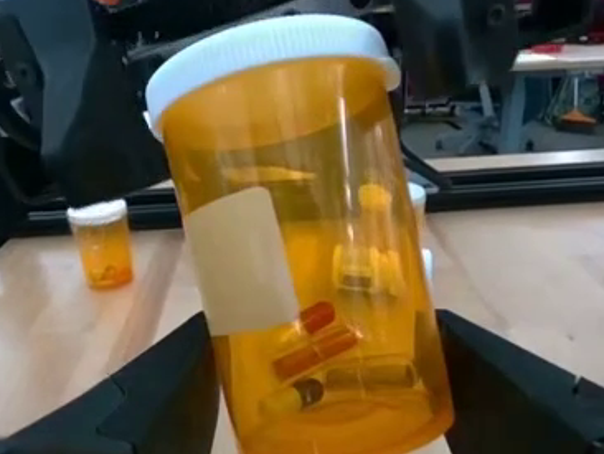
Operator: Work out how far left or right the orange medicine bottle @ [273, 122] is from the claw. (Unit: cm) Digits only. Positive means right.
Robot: -1
